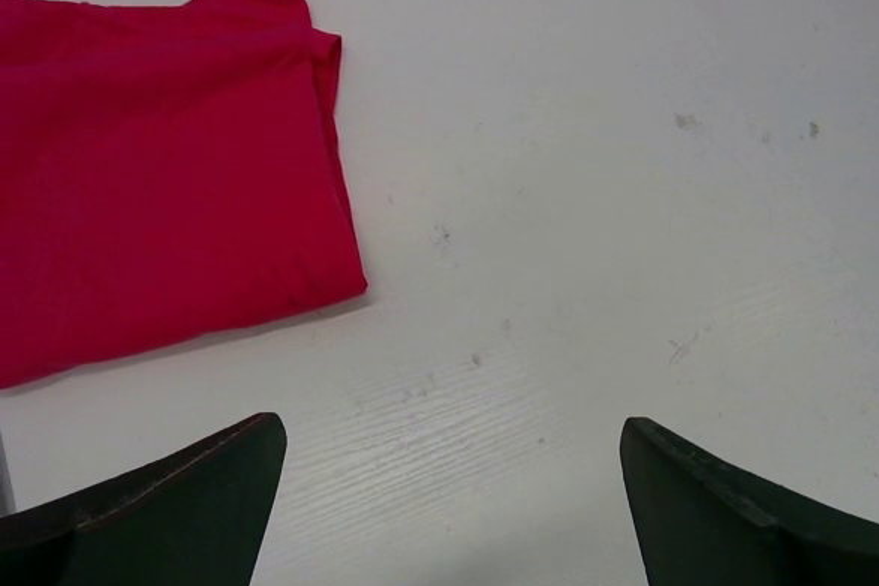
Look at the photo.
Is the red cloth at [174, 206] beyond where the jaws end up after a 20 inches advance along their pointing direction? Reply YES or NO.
NO
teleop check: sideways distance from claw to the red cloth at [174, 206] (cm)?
17.4 to the left
